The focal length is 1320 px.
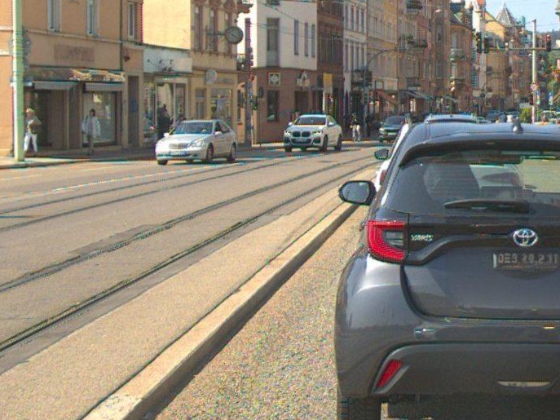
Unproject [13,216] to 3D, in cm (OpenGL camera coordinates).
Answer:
(-393, -7, -2051)

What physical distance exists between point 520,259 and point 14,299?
241 inches

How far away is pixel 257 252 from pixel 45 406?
738 cm

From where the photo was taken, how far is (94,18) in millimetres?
56182

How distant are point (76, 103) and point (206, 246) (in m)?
40.2

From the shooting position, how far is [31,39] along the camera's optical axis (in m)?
50.1

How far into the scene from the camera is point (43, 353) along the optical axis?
8.42 metres

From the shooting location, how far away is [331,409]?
5950 mm

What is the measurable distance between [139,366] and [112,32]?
51.0 metres

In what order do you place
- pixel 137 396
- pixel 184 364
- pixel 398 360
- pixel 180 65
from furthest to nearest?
1. pixel 180 65
2. pixel 184 364
3. pixel 137 396
4. pixel 398 360

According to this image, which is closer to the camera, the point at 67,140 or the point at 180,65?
the point at 67,140

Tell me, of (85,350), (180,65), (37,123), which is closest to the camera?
(85,350)

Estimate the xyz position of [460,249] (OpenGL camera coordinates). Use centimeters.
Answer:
(81, -17, -594)

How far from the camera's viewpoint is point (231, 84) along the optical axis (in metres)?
74.0

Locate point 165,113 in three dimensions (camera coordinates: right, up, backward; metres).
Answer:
(-5.69, 4.64, -67.95)

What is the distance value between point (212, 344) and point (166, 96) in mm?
59872

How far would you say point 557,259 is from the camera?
585 centimetres

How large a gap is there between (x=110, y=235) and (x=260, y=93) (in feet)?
187

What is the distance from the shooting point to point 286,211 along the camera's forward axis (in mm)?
20454

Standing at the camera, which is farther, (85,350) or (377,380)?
(85,350)

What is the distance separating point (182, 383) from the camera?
7742mm

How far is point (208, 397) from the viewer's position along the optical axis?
7402mm

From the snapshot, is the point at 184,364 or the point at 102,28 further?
the point at 102,28
